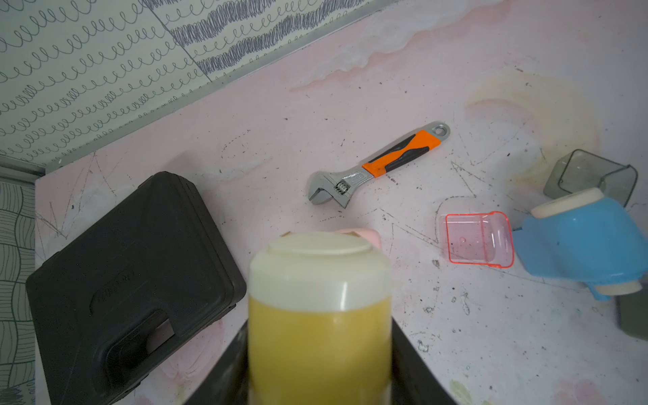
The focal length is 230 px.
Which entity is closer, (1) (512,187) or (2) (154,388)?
(1) (512,187)

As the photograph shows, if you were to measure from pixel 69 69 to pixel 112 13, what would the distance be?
0.112 meters

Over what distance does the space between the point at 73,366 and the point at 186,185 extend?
0.733 ft

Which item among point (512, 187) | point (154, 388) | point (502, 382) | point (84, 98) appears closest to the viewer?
point (502, 382)

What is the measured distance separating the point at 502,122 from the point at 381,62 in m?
0.183

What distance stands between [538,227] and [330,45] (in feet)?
1.175

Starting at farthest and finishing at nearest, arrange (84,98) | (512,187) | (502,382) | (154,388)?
(84,98) > (154,388) > (512,187) > (502,382)

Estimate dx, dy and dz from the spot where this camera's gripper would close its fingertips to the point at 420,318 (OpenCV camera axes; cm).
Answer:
(11.7, 8.2, 16.8)

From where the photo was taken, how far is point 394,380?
0.077 metres

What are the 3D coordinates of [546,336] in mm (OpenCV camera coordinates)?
(240, 138, 239)

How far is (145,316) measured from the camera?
25.7 centimetres

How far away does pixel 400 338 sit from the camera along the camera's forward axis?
77 mm

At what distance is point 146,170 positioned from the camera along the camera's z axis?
0.380 m

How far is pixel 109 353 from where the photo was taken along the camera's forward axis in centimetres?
26.0

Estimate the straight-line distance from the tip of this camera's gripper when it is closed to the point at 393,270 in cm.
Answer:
20.8

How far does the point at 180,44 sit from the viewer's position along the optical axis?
346 millimetres

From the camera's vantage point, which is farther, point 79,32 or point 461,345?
point 79,32

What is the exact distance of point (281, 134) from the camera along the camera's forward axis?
13.80 inches

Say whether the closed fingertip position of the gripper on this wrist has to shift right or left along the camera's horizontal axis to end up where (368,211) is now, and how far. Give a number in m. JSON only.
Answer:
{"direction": "right", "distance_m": 0.065}

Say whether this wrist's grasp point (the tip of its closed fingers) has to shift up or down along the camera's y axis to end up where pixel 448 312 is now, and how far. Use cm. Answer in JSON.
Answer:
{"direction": "down", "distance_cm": 7.4}

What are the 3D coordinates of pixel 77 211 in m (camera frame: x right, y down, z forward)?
(-0.411, 0.024, 0.385)

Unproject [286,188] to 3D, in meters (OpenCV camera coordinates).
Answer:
(-0.048, -0.012, 0.329)

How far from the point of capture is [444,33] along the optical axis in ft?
1.116

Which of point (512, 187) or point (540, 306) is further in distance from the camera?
point (512, 187)

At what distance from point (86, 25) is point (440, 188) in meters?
0.493

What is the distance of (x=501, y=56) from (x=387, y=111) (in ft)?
0.562

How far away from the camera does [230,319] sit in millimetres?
301
